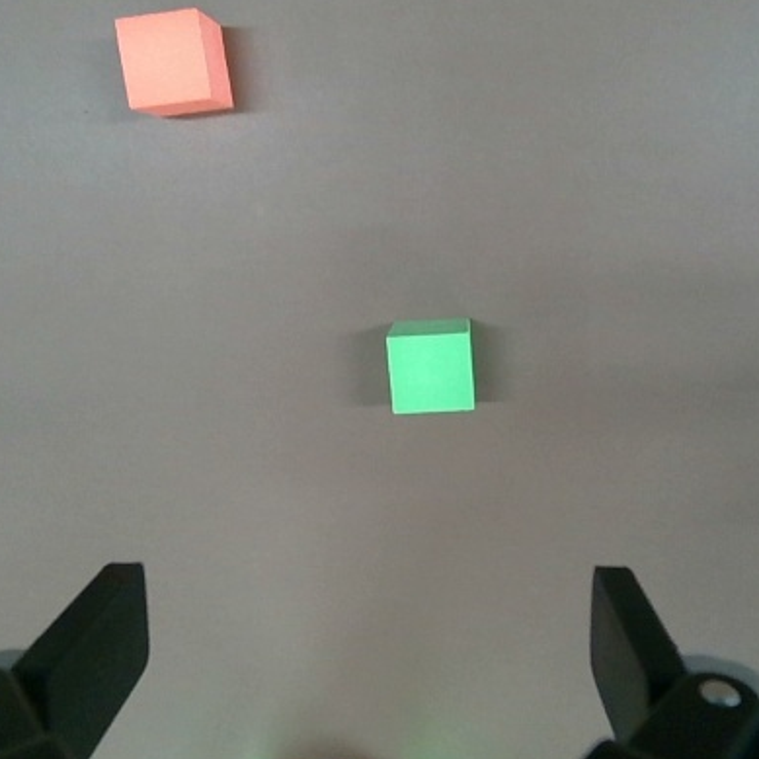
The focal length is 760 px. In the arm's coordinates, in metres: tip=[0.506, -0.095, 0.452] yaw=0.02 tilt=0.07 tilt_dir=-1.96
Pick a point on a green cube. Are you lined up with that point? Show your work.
Green cube: pixel (430, 363)
Where the gripper would land: (417, 320)
Gap right in the picture ≈ 0.010 m
Gap up in the picture ≈ -0.026 m
Picture right, in the arm's axes = (cos(yaw), sin(yaw)) = (cos(0.02), sin(0.02)) = (1.000, 0.020)
Picture up, in the arm's axes = (-sin(yaw), cos(yaw)) = (-0.020, 1.000)
Move = gap right × picture right + gap up × picture up = 0.010 × (1.000, 0.020) + (-0.026) × (-0.020, 1.000) = (0.011, -0.026) m
Goal = tip + move = (0.506, -0.095) + (0.011, -0.026) = (0.517, -0.121) m
Distance to move = √(0.011² + (-0.026)²) = 0.028 m
Lined up (within 0.02 m)? 0.028 ≥ 0.02, so no
